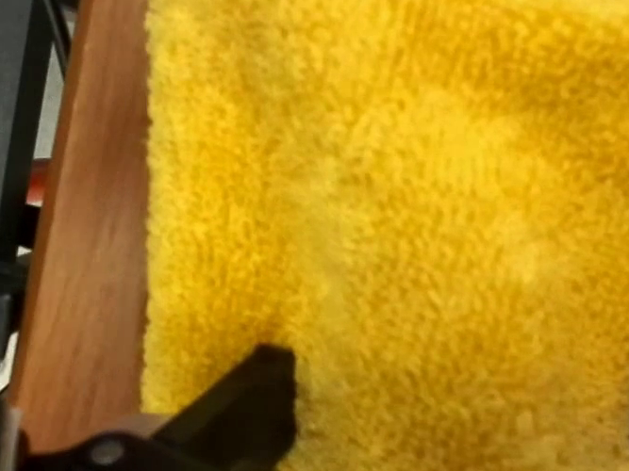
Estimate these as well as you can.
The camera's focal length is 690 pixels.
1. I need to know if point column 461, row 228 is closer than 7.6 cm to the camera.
No
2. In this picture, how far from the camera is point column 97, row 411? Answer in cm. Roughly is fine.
16 cm from the camera.
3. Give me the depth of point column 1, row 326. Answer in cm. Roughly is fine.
Maybe 16 cm.
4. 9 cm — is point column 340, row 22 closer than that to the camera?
No
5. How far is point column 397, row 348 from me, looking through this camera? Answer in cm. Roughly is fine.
Roughly 13 cm.
